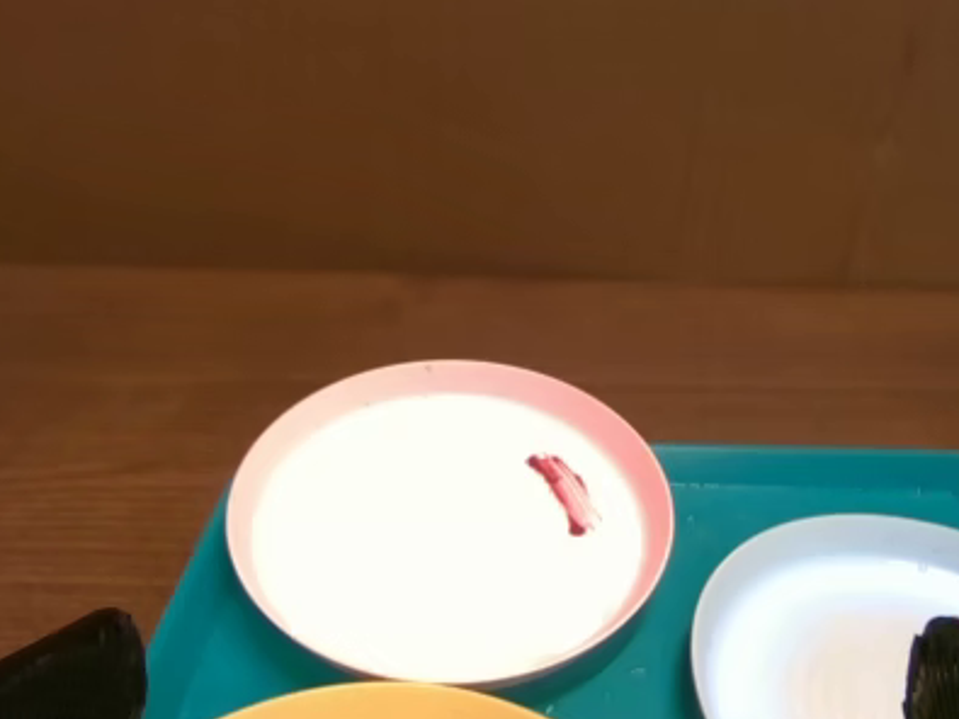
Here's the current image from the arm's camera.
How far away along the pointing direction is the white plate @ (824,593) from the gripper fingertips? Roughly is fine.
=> 7 in
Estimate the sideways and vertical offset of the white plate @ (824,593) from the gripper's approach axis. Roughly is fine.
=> right by 5 in and down by 6 in
